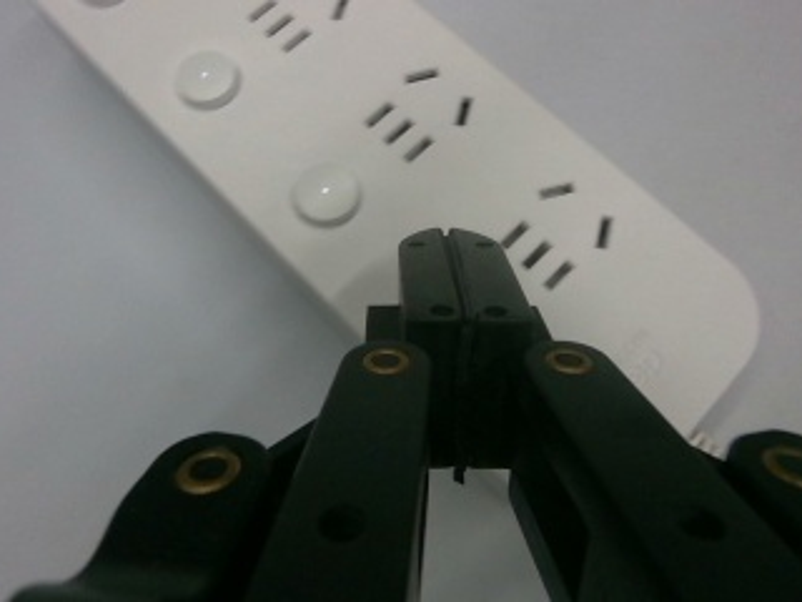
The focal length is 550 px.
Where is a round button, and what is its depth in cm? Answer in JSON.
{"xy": [324, 194], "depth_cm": 11.9}
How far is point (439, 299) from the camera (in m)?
0.085
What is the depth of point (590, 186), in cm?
12.1
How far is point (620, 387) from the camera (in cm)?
7.1
